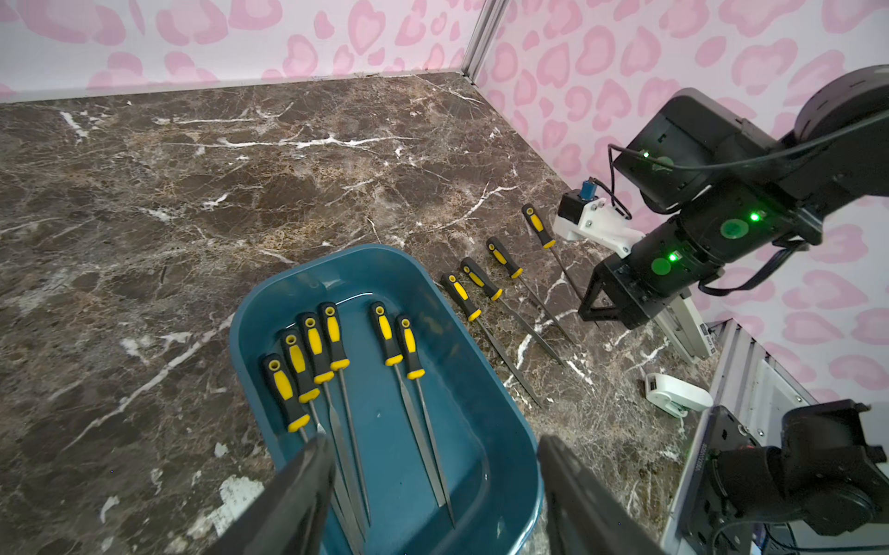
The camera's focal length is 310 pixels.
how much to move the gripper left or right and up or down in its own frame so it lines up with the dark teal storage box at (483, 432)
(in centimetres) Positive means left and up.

(-4.5, -16.4)

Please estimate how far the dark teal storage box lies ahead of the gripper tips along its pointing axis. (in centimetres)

13.4

